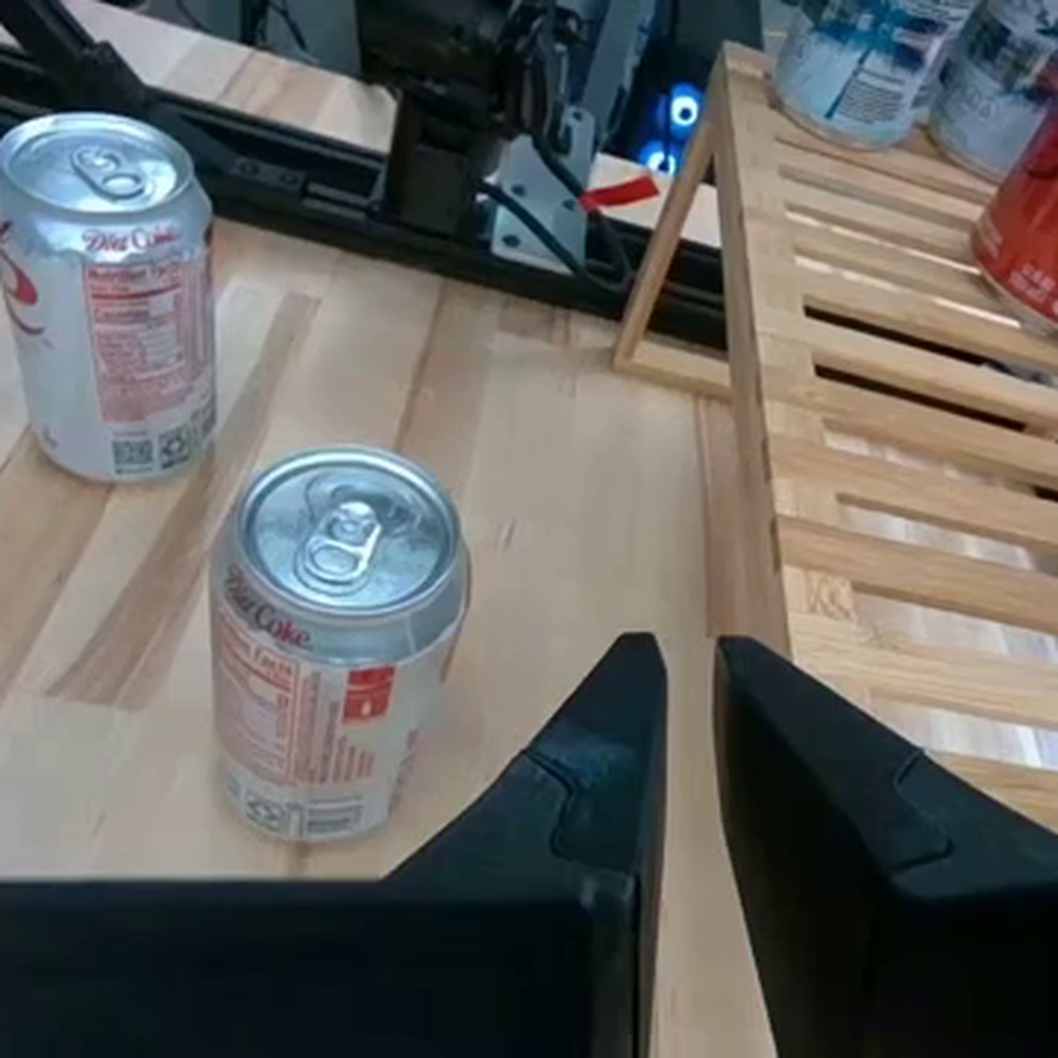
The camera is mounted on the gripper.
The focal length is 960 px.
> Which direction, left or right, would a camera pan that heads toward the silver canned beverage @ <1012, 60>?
Right.
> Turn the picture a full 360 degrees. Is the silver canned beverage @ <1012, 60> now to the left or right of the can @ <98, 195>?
Right.
